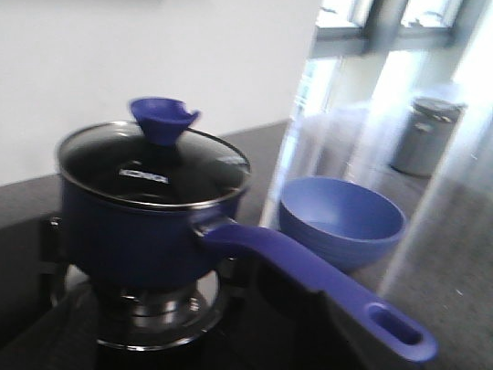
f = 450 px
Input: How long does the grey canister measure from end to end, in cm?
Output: In the real world, the longest dimension of the grey canister is about 14.0 cm.
